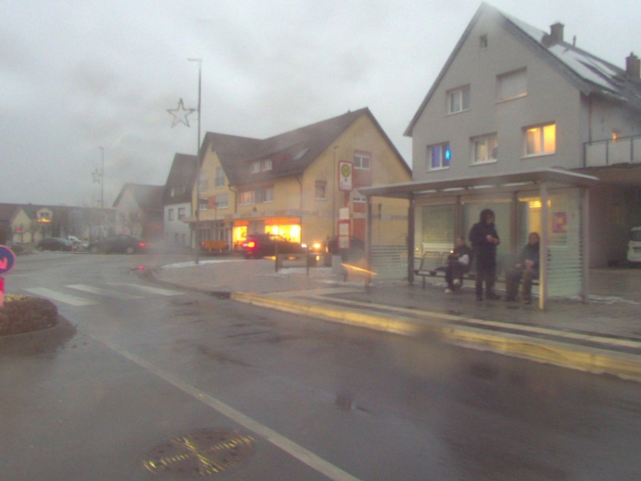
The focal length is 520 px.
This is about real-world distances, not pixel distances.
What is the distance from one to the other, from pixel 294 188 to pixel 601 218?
958 inches

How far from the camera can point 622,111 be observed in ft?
77.0

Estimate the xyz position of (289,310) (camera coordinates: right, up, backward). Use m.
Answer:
(-0.56, -1.25, -9.63)

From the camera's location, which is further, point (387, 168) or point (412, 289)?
point (387, 168)

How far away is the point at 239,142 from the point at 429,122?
32397mm

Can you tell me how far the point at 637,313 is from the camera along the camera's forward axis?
8285mm

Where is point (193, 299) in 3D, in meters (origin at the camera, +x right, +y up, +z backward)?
(-2.92, -1.31, -12.10)

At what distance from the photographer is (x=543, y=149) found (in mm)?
22857

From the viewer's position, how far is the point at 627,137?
2379 cm

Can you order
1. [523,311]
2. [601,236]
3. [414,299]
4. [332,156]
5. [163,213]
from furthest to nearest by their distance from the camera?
1. [163,213]
2. [332,156]
3. [601,236]
4. [414,299]
5. [523,311]

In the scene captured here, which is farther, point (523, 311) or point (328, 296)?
point (328, 296)

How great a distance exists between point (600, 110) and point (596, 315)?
688 inches

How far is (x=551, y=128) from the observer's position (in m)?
22.7

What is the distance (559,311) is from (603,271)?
1409 cm

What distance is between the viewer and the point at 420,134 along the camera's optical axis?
2895 centimetres

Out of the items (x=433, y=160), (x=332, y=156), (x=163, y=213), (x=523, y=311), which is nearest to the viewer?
(x=523, y=311)

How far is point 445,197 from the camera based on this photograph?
479 inches

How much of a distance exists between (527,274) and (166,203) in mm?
64788

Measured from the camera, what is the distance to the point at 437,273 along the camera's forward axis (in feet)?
38.3

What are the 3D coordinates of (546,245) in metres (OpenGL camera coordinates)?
(3.78, -0.08, -8.53)

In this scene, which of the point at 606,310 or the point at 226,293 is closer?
the point at 606,310

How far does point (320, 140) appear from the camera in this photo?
44990 millimetres

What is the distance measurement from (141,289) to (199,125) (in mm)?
9274
